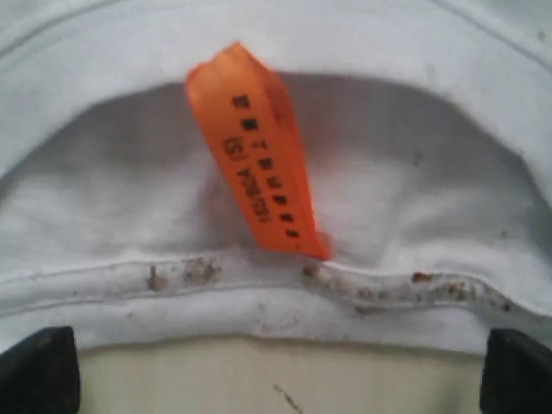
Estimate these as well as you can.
Query: Distance of the orange tag from the lens, in meters? Just the number.
Result: 0.101
Query: Distance of the collar from the lens, in meters? Just the number.
Result: 0.127
Query: how much to move the arm left or right and up or down so it lines up with the orange tag
I need it in meters. Just the number. Count right and down as positive.
Result: -0.005, -0.049
Query: How far left or right should I steer the arm to line up with the collar, in meters? Just the number. Count right as positive.
Result: -0.006
